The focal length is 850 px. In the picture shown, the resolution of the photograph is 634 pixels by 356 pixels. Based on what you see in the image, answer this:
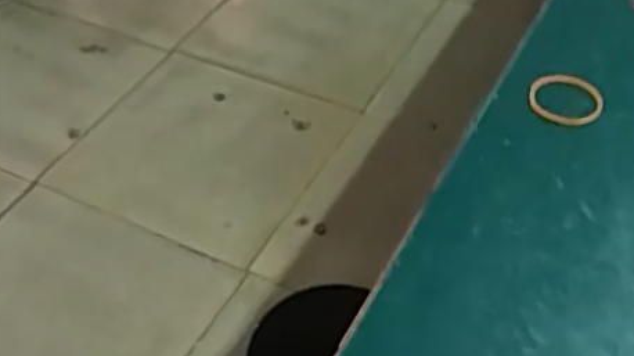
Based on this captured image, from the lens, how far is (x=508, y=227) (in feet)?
1.088

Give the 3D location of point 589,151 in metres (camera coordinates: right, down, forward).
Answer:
(0.116, -0.011, 0.366)

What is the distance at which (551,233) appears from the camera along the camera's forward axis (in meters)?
0.332

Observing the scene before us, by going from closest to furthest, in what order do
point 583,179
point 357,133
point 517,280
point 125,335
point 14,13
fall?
point 517,280
point 583,179
point 125,335
point 357,133
point 14,13

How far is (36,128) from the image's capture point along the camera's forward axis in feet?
4.512

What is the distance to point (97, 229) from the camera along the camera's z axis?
47.95 inches

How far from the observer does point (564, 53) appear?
404 millimetres

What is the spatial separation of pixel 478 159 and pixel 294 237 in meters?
0.851

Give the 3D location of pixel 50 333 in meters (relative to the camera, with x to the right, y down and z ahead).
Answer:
(-0.355, 0.206, 1.118)

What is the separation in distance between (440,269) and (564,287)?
45mm

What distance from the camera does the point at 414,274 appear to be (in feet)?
1.050

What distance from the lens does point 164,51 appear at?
1.437 metres

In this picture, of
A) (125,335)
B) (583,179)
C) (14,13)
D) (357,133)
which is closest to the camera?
(583,179)

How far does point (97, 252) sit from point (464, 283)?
0.963 m

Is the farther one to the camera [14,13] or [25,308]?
[14,13]

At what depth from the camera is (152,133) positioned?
4.529ft

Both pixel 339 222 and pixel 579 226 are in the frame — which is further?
pixel 339 222

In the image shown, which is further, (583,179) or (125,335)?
(125,335)

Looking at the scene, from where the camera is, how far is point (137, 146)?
4.411ft

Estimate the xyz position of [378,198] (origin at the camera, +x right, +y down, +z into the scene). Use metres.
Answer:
(0.087, 0.030, 1.210)

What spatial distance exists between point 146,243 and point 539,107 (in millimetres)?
885

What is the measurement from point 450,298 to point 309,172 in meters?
0.967

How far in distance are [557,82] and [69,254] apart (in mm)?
947
